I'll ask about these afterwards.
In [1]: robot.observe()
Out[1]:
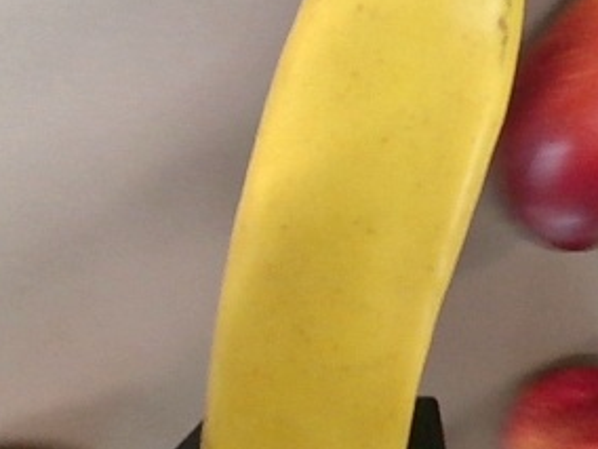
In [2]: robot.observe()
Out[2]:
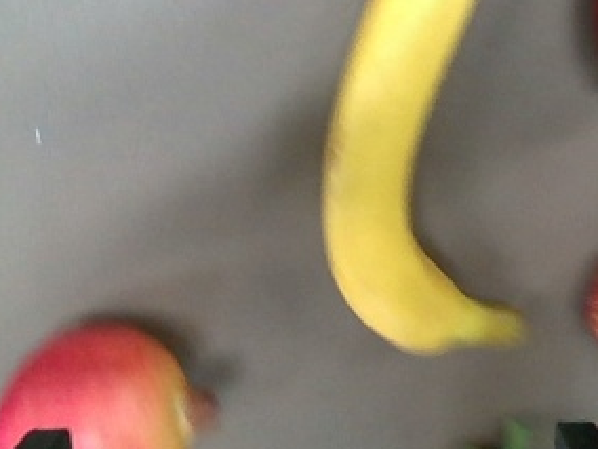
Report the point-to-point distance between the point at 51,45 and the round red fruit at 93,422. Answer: about 14.4 cm
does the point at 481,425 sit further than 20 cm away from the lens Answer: yes
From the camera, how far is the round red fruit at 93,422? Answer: about 31.8 cm
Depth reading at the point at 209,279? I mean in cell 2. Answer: about 36.5 cm
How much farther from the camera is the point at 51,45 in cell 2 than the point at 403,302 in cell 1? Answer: 20.5 cm
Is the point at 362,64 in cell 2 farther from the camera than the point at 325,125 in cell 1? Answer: yes
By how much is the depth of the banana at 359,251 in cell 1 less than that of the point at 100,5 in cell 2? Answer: 20.1 cm
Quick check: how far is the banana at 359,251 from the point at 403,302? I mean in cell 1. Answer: about 1.0 cm
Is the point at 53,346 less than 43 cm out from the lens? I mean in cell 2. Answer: yes
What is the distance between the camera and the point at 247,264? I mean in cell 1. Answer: about 12.0 cm
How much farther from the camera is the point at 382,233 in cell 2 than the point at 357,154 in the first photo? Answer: 20.4 cm
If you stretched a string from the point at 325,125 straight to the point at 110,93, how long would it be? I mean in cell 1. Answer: about 19.4 cm
